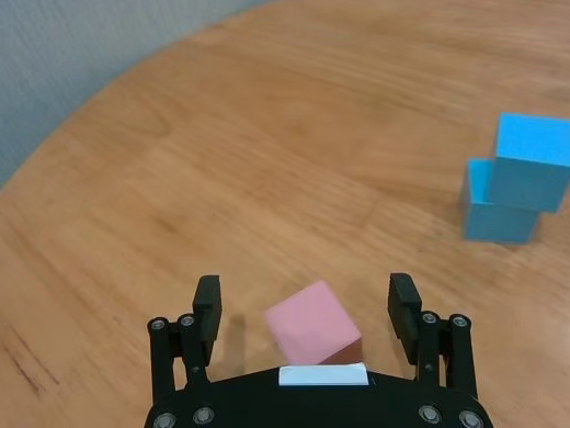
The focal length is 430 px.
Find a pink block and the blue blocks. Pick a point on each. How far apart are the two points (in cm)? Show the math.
Pink block: pixel (312, 324), depth ≈ 17.3 cm
Blue blocks: pixel (520, 177), depth ≈ 18.3 cm
Gap in the image plane ≈ 10.7 cm
Depth gap = 18.3 − 17.3 = 1.0 cm
Distance = √(gap in the image plane² + depth gap²) = √(10.7² + 1.0²) = 10.7 cm
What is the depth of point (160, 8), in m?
0.408
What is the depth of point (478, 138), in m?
0.270
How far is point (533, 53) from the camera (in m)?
0.321
